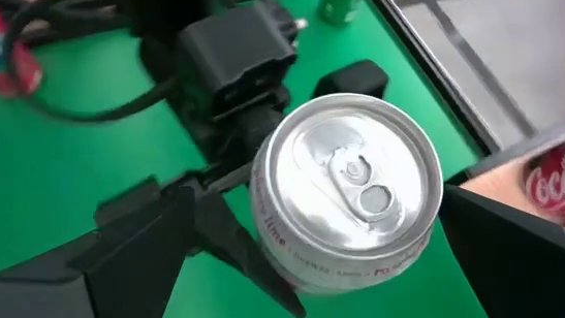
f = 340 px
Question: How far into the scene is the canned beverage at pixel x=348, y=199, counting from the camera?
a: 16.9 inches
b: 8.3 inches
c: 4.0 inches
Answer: c

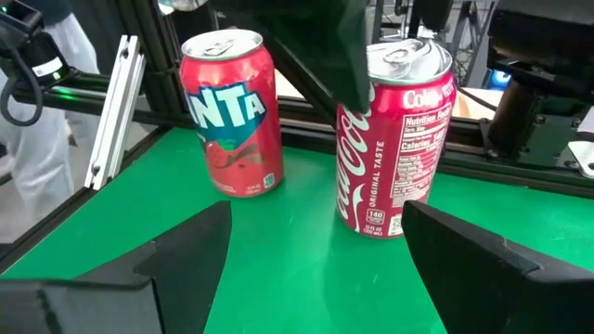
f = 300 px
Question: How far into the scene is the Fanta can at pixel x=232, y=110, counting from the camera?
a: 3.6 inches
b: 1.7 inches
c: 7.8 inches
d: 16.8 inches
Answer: c

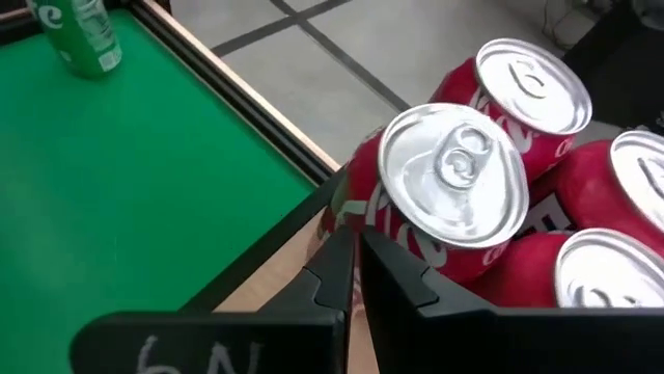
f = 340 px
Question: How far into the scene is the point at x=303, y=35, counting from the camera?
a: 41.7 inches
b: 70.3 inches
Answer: b

